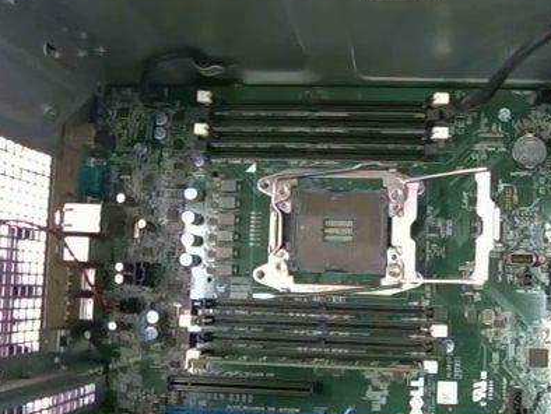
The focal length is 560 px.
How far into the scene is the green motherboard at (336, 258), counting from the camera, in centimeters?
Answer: 33.1 centimeters
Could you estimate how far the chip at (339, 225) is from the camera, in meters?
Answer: 0.332 meters
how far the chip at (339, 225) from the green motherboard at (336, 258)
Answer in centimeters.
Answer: 1.9 centimeters
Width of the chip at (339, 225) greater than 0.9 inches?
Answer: yes
